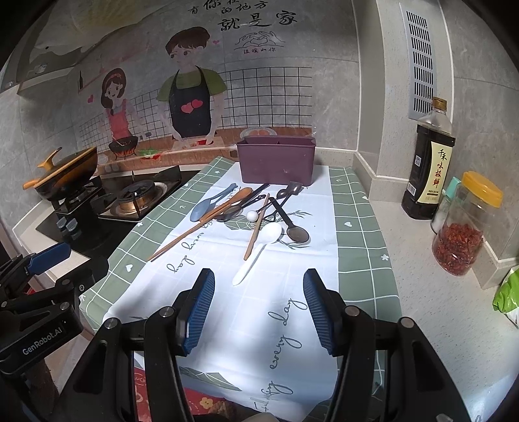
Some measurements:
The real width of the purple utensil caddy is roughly 18.0 cm.
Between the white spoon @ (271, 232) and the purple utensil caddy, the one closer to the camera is the white spoon.
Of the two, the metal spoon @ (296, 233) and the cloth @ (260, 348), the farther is the metal spoon.
